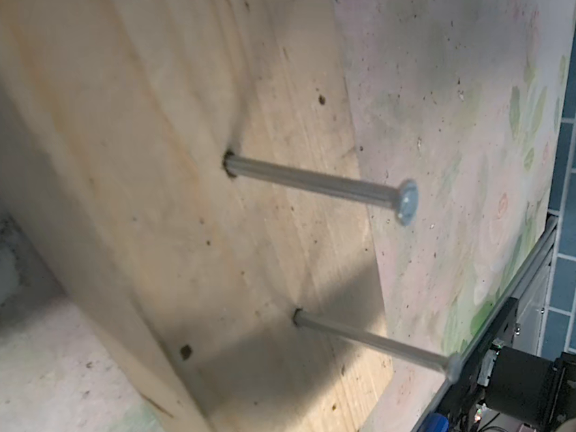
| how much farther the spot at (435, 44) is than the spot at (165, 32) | 160 millimeters |
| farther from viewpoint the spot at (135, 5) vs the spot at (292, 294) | the spot at (292, 294) |
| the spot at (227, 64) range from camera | 101 millimeters |
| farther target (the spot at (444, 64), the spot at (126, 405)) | the spot at (444, 64) |
